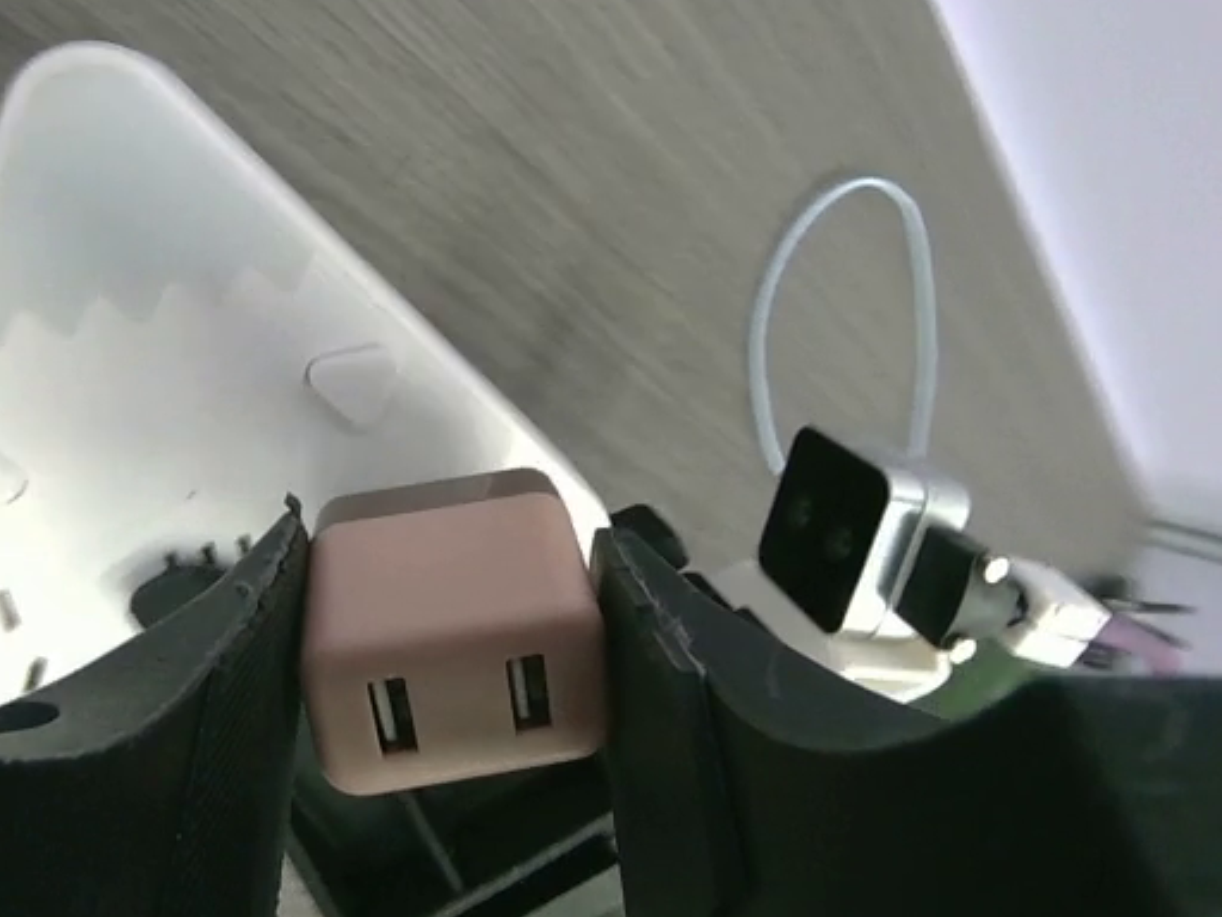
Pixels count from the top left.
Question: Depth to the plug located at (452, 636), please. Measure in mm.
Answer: 117

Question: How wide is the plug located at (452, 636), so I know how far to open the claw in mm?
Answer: 37

